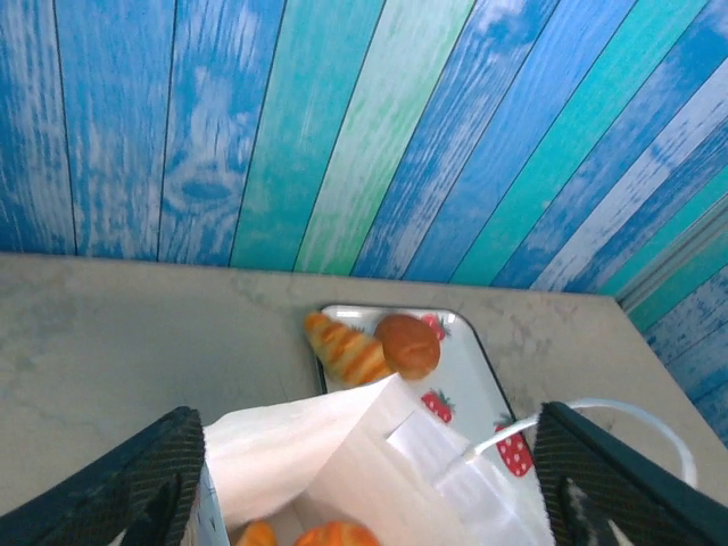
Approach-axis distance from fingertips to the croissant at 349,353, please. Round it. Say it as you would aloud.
Thirty-six centimetres

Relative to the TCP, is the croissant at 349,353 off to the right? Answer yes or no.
No

